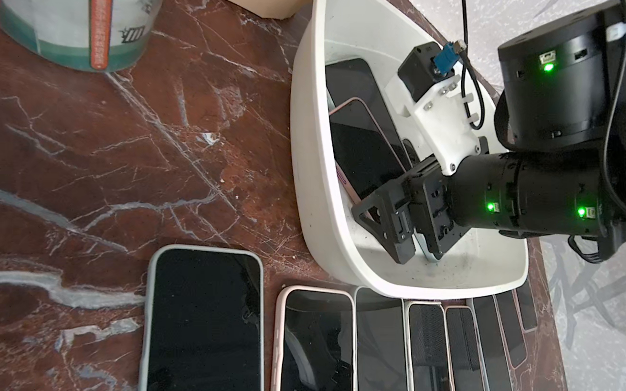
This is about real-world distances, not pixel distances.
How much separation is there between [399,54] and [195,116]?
0.247 metres

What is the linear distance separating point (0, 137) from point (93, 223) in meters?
0.057

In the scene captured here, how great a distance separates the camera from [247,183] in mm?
278

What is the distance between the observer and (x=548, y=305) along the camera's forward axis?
1.979 ft

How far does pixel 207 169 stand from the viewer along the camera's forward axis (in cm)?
26.2

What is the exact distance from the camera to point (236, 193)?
0.885 ft

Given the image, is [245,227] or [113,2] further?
[245,227]

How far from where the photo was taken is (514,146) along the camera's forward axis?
0.648 feet

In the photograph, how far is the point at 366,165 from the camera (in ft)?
1.106

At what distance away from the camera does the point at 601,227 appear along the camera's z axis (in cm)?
16.8

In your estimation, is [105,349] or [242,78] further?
[242,78]

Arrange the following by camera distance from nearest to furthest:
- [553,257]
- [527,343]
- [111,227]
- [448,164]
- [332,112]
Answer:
[111,227]
[448,164]
[332,112]
[527,343]
[553,257]

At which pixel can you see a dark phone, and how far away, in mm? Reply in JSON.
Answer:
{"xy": [353, 79], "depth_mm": 362}

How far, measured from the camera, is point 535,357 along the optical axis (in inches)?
19.81

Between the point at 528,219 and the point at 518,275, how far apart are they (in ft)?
0.745

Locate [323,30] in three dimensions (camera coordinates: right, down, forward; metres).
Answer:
(0.010, -0.116, 0.260)

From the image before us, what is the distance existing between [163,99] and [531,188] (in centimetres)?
26.5

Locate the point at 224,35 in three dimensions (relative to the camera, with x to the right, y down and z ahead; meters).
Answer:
(-0.073, -0.128, 0.308)
